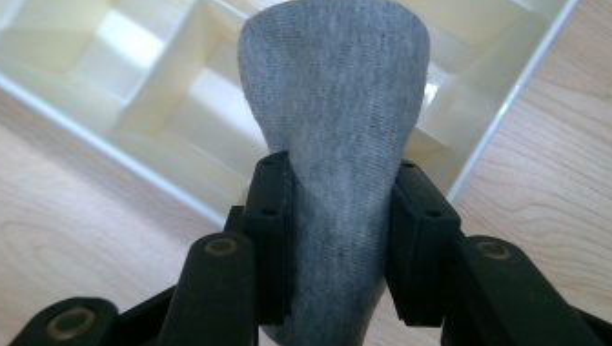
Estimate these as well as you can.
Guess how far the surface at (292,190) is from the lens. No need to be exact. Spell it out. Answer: eighty-eight millimetres
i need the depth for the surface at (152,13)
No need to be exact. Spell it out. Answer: two hundred one millimetres
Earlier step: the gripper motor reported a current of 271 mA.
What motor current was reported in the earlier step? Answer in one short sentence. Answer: The reported motor current was 271 mA.
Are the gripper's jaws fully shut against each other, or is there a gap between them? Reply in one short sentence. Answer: The jaws are partly open, with a gap between them filled by what they are holding.
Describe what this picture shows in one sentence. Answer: A black two-fingered gripper holds a grey knitted fabric item that looks like a sock above a pale, divided plastic tray on a light wood-grain surface.
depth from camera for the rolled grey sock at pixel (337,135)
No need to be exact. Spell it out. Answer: eighty-two millimetres
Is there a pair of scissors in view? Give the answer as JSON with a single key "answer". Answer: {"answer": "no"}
